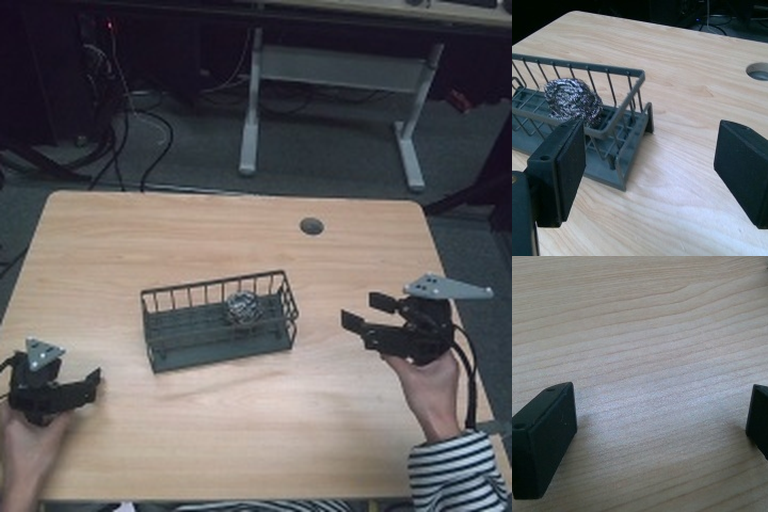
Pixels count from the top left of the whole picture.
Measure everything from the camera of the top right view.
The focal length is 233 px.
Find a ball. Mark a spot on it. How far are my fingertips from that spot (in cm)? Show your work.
Where the fingertips would meet: at (650, 141), depth ~ 11.2 cm
Ball: at (572, 100), depth ~ 24.0 cm
Forward = object depth - fingertip depth = 24.0 - 11.2 = 12.8 cm
Right of the fingertips ~ -7.1 cm
Down from the fingertips ~ -3.4 cm
Straight-line distance = sqrt(forward**2 + right**2 + down**2) = sqrt(12.8**2 + (-7.1)**2 + (-3.4)**2) = 15.0 cm
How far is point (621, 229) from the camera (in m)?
0.241
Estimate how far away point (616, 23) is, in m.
0.570
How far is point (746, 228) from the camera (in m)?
0.225
